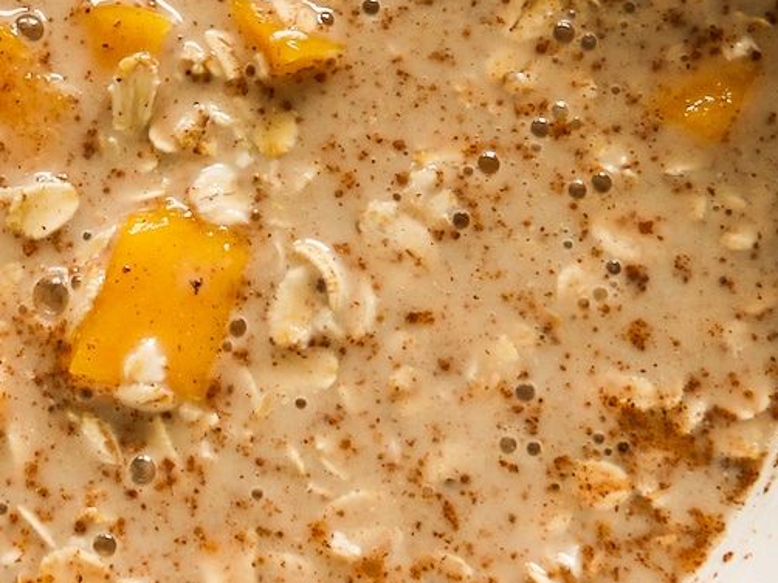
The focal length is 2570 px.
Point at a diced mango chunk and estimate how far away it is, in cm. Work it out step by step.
Position in the image: (161, 301)
Edge pixels: (112, 388), (206, 222)
Apparent size = √((206 − 112)² + (388 − 222)²) = 191 px
Actual size ≈ 1.8 cm
Distance from the camera = focal length × actual size ÷ apparent size = 2570 × 1.8 ÷ 191 = 24.2 cm
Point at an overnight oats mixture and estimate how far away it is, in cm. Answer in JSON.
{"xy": [177, 179], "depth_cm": 24.6}
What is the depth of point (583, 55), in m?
0.247
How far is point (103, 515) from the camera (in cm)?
24.1
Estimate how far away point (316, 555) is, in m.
0.241
